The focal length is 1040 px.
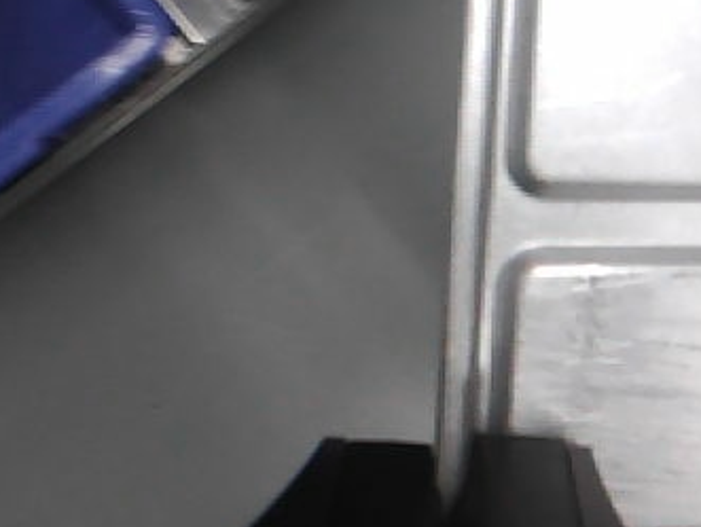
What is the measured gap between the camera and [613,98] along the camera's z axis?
0.121 m

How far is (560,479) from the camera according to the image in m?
0.105

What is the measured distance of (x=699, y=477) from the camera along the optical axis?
0.132 m

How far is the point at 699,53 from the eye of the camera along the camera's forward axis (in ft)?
0.394

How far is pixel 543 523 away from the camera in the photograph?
96 mm

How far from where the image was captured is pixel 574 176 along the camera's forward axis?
0.123 meters

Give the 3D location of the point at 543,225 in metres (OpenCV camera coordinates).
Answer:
(0.023, -0.005, 0.124)

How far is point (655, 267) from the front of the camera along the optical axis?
0.126 meters

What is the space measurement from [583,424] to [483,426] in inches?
0.52

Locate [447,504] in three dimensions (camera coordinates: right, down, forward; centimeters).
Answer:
(1.0, 2.6, 11.0)

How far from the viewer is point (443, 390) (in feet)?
0.400

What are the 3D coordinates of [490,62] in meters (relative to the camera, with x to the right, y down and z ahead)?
(0.016, -0.023, 0.120)

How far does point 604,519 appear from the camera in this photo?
0.325 ft
